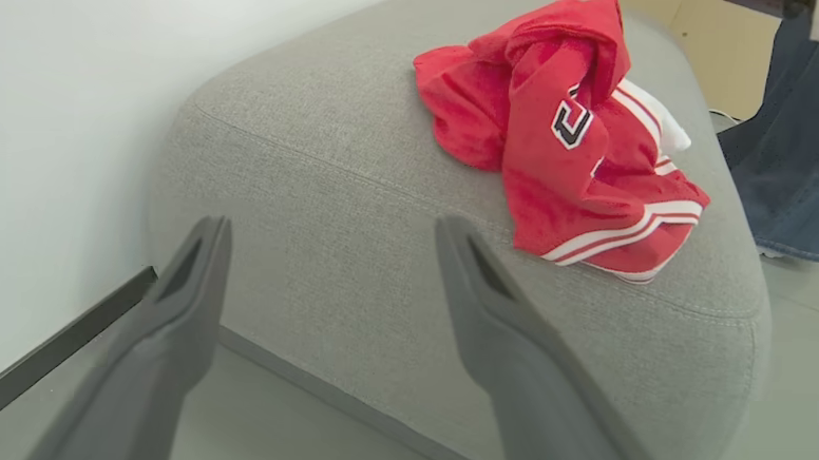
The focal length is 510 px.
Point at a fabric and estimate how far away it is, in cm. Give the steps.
Pixel: (543, 116)
Opposite edges: (503, 25), (636, 281)
Span in pixels = sqrt((636 - 503)^2 + (281 - 25)^2) = 288 px
Real span ≈ 19.9 cm
Depth = focal length * real span / span in pixels = 510 * 19.9 / 288 = 35.2 cm
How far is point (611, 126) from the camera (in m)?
0.344
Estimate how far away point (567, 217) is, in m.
0.335
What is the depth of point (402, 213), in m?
0.396
